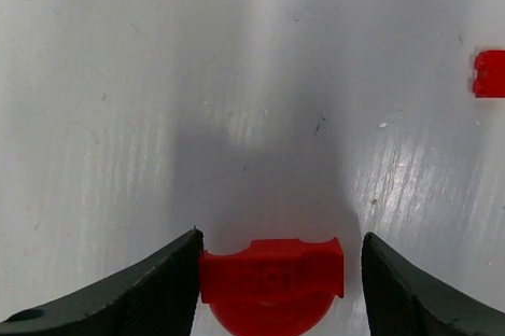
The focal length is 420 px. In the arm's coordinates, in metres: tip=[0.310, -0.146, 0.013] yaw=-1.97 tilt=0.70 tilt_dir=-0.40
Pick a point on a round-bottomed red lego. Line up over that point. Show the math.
Round-bottomed red lego: pixel (272, 290)
Where the gripper would land: (281, 240)
Error right in the image ≈ -0.003 m
Error up in the image ≈ -0.014 m
Image right, in the arm's axes = (cos(yaw), sin(yaw)) = (cos(-1.97), sin(-1.97)) = (-0.389, -0.921)
Image up, in the arm's axes = (-sin(yaw), cos(yaw)) = (0.921, -0.389)
Move = error right × image right + error up × image up = -0.003 × (-0.389, -0.921) + (-0.014) × (0.921, -0.389) = (-0.012, 0.008) m
Goal = tip + move = (0.310, -0.146) + (-0.012, 0.008) = (0.298, -0.138) m
Distance to move = √((-0.012)² + 0.008²) = 0.014 m
Lined up already (within 0.02 m)? 0.014 < 0.02, so yes
